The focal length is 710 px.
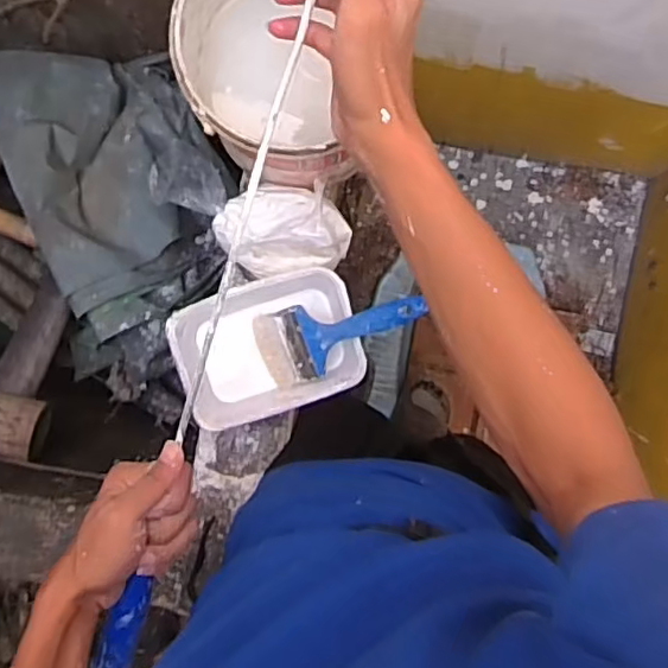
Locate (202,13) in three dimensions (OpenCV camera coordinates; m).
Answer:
(-0.111, -0.270, 0.598)

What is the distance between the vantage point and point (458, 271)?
40.4 centimetres

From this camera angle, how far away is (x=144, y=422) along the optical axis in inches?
47.14

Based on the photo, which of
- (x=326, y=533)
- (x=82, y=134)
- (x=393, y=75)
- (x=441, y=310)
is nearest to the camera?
(x=393, y=75)

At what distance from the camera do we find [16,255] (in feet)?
4.040

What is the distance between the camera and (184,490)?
49.2 cm

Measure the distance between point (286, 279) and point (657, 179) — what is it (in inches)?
39.47

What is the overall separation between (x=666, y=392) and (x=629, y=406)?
140 mm

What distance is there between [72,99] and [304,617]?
886 millimetres

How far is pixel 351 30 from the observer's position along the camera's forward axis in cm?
35.2

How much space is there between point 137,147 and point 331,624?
817mm

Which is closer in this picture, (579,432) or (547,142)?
(579,432)

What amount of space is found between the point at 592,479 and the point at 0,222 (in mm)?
1086

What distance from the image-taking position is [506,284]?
1.307ft

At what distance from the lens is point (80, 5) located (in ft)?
3.523

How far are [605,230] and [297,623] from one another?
1.255 meters

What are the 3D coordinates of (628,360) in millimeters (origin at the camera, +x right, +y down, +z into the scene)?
(574, 51, 1385)

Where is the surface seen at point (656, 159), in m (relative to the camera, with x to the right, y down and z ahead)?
(0.583, -0.315, 1.282)

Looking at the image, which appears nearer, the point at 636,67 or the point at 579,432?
the point at 579,432

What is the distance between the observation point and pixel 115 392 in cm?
106.7

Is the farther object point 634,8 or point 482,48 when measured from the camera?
point 482,48

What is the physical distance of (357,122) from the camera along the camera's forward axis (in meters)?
0.387

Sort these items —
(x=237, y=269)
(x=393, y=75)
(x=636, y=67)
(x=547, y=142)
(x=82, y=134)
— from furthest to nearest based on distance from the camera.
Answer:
(x=547, y=142)
(x=82, y=134)
(x=636, y=67)
(x=237, y=269)
(x=393, y=75)
